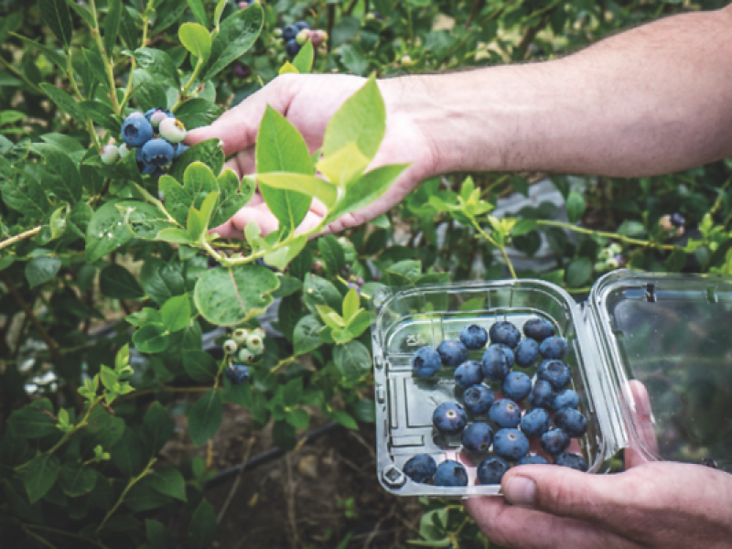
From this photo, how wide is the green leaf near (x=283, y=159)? 3.0 cm, roughly.
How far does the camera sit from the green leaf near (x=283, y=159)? Looks like 40.3 cm.
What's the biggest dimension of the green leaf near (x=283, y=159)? Roughly 6.8 cm.
